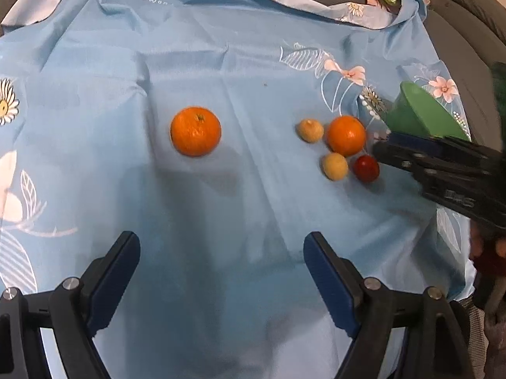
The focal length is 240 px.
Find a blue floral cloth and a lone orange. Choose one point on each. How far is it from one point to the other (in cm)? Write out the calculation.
Blue floral cloth: pixel (106, 80), depth ≈ 19.0 cm
Lone orange: pixel (196, 130), depth ≈ 18.0 cm
Difference in the image plane ≈ 10.2 cm
Depth difference = 19.0 − 18.0 = 1.0 cm
Straight-line distance = √(difference in the image plane² + depth difference²) = √(10.2² + 1.0²) = 10.2 cm
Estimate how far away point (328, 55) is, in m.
0.326
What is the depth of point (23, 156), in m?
0.154
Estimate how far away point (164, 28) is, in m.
0.267
